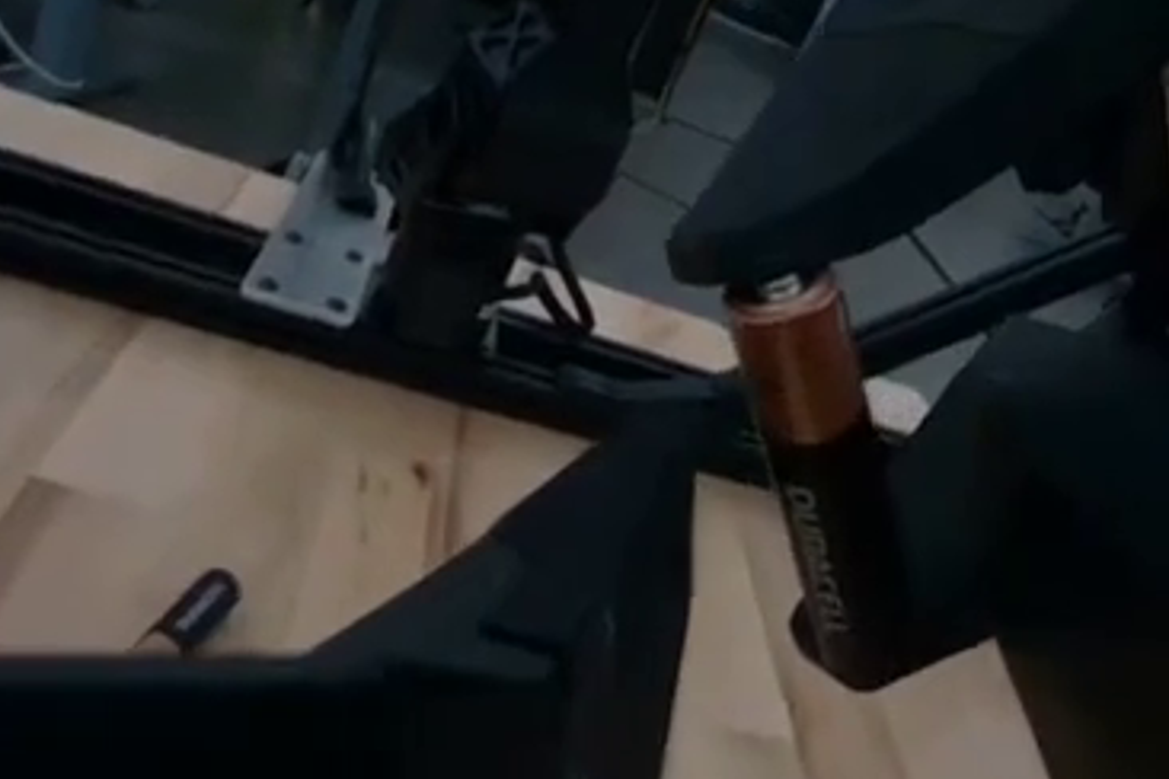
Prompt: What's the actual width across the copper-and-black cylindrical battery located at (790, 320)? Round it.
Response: 1 cm

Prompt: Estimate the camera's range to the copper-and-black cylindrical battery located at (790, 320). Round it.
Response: 9 cm

